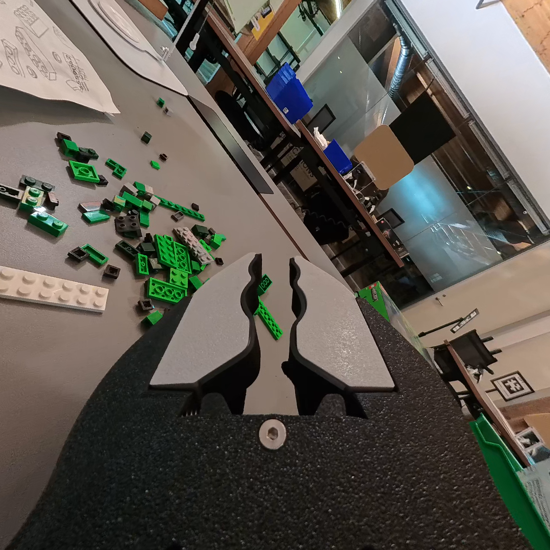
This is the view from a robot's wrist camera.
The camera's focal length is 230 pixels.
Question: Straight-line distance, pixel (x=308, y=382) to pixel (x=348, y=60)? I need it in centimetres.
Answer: 456.2 cm

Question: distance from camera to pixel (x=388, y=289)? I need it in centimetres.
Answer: 388.5 cm

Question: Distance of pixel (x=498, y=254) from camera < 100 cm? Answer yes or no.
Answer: No

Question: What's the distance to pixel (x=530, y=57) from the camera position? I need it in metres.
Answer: 2.522 m

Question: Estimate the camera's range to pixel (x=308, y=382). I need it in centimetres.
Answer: 7.1 cm

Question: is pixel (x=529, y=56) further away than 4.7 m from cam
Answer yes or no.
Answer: No

